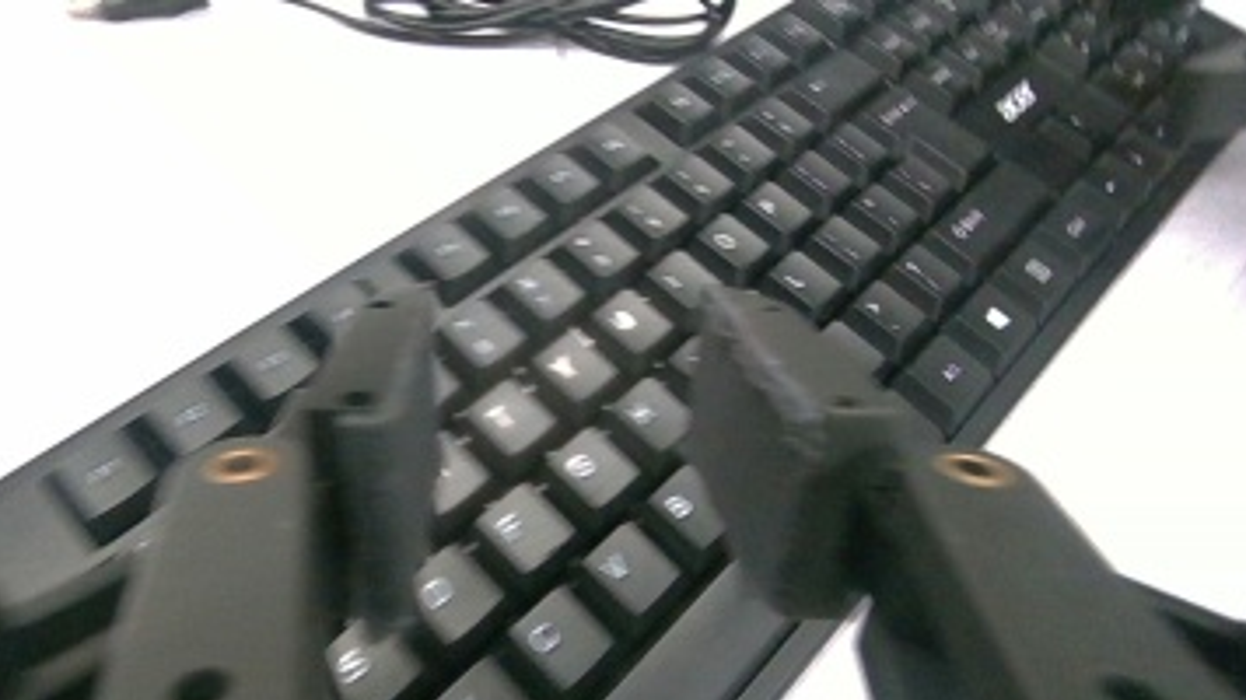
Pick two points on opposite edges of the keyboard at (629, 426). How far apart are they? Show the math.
Real span: about 12.8 cm
Edges: (483, 187), (785, 679)
Span in the image = sqrt((785 - 483)^2 + (679 - 187)^2) = 577 px
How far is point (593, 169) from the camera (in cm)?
19.5
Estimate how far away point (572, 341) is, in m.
0.165
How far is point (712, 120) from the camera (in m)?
0.209
